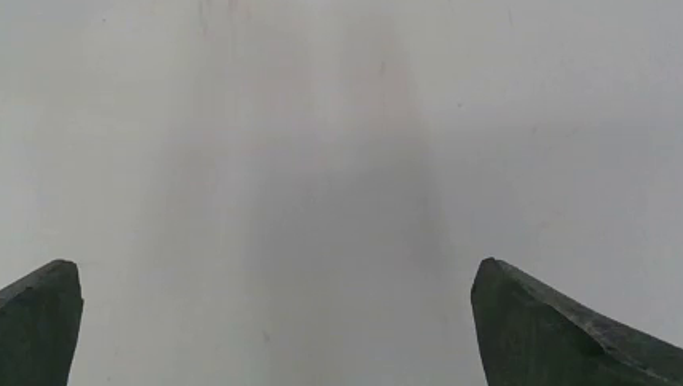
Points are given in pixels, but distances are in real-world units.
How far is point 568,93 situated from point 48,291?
20.7cm

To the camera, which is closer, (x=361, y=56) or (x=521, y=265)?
(x=521, y=265)

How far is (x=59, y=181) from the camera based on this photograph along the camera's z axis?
250 mm

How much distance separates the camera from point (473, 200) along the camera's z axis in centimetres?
24.4

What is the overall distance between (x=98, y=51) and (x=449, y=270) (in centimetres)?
16.8

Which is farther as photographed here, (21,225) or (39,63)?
(39,63)

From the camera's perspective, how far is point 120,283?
230mm

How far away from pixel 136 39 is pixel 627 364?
0.796ft

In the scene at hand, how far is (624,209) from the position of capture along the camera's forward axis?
0.24 metres

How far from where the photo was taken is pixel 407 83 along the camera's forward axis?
0.883 feet

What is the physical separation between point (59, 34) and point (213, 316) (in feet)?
0.48

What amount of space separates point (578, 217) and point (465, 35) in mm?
87

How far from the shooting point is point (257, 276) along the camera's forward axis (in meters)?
0.23

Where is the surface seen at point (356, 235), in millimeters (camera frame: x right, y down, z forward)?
(5, 15, 238)

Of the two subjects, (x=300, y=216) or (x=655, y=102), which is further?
(x=655, y=102)

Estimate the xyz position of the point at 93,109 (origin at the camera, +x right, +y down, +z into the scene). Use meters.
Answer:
(-0.098, -0.033, 0.265)

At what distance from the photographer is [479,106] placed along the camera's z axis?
0.26 m

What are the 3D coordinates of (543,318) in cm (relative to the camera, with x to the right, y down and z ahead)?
(3.2, 2.0, 11.3)

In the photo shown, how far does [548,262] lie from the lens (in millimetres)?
233

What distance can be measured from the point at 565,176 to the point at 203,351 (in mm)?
139

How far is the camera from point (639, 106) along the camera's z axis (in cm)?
26.3
